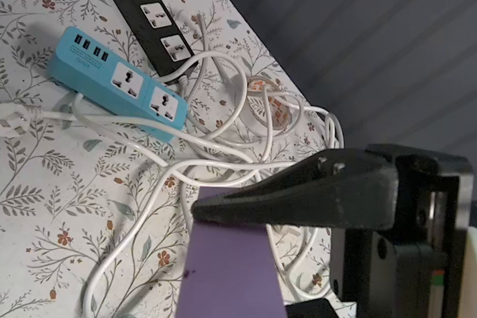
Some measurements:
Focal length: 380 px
[request] To put the blue power strip at (88, 68) on the opposite side of the black power strip at (164, 42) in the camera's view, should it be moved left or right?
A) left
B) right
[reply] B
[request] Knock the blue power strip at (88, 68) into the black power strip at (164, 42): which way does the black power strip at (164, 42) go on camera, left or right?
A) right
B) left
[reply] A
